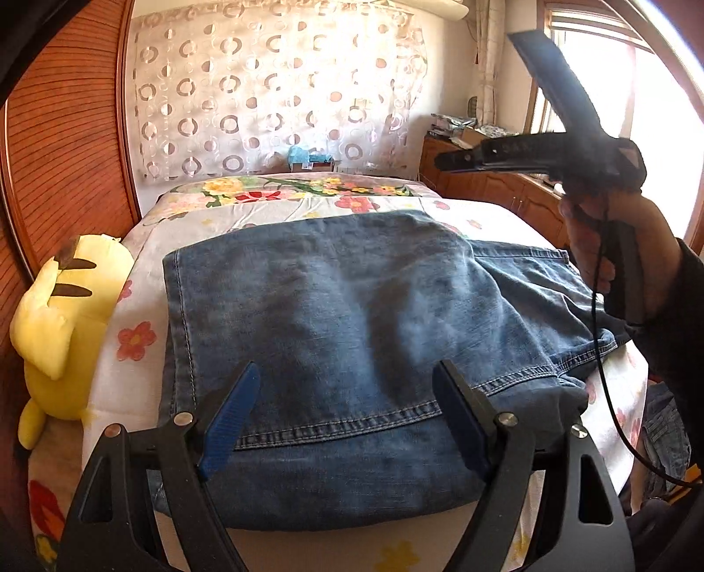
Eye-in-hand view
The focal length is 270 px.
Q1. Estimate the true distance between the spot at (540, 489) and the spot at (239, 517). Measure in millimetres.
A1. The distance is about 177 millimeters.

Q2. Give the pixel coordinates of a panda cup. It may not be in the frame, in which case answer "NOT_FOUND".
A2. NOT_FOUND

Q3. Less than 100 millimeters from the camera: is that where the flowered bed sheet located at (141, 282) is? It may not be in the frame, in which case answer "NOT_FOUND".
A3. no

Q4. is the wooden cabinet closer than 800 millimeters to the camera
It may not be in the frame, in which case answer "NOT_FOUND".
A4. no

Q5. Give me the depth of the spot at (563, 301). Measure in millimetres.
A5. The camera is 239 millimeters from the spot at (563, 301).

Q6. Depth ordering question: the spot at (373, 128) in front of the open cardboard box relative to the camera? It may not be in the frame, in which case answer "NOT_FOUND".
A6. NOT_FOUND

